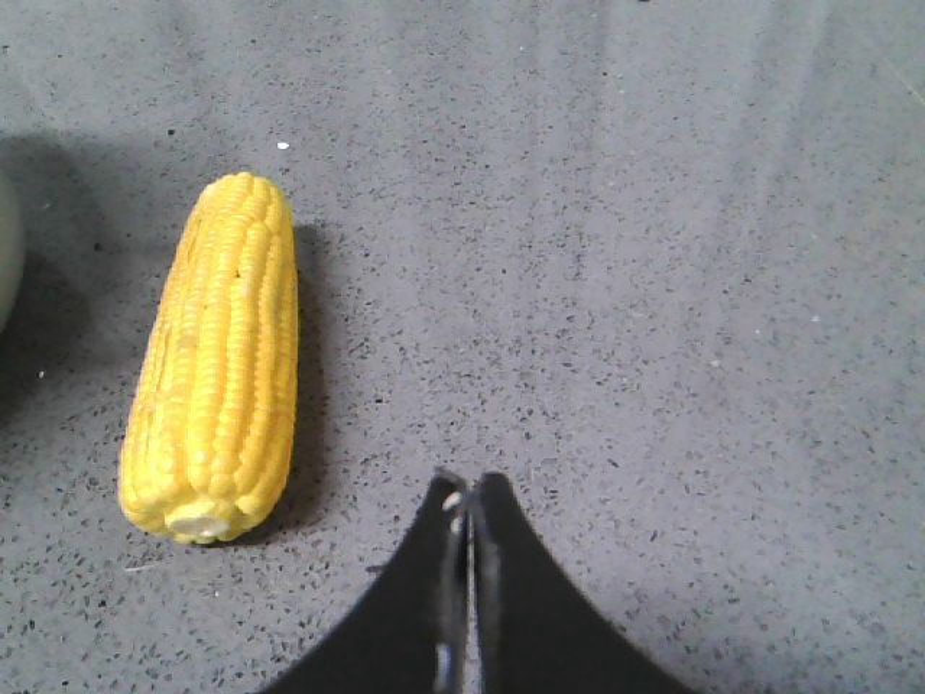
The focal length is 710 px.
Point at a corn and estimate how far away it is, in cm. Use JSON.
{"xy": [207, 448], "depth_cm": 20.8}
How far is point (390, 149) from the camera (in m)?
0.385
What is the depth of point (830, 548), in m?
0.229
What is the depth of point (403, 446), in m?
0.259
